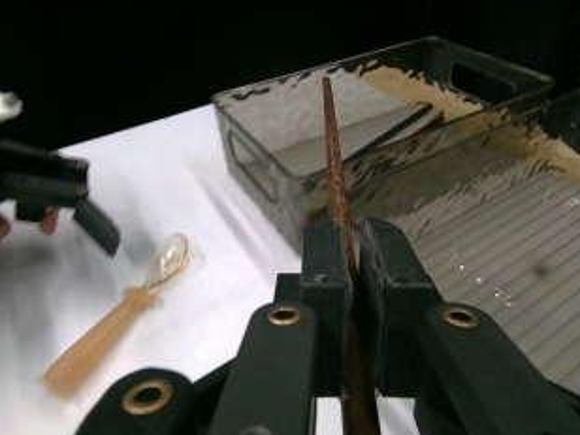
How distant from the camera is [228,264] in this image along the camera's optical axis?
31.2cm

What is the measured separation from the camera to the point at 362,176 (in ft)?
0.908

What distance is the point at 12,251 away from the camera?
34.5 cm

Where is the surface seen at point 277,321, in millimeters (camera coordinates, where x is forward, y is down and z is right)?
(68, 17, -2)

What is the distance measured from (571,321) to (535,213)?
104 mm

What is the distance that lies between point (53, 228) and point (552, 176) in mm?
414

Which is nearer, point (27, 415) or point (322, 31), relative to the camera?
point (27, 415)

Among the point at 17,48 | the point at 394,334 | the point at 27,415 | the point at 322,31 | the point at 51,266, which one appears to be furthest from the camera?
the point at 322,31

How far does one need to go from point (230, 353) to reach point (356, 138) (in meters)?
0.267

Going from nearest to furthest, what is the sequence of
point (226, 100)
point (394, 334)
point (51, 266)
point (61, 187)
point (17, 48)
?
point (394, 334), point (61, 187), point (51, 266), point (226, 100), point (17, 48)

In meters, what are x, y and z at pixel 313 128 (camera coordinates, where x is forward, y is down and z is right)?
(0.433, -0.093, 0.025)

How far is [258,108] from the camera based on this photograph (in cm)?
38.9

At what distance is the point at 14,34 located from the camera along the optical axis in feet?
1.954

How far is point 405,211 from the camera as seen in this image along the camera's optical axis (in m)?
0.293

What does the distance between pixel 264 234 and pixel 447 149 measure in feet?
0.502

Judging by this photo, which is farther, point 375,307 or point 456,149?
point 456,149

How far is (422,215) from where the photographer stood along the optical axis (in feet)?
1.000

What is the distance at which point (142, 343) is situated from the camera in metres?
0.265

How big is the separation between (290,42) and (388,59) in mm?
437

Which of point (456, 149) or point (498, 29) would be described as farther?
point (498, 29)

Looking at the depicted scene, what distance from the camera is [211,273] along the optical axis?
306 mm

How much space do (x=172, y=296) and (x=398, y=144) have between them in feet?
0.628

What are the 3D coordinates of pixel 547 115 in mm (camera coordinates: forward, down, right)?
(319, -82, 206)
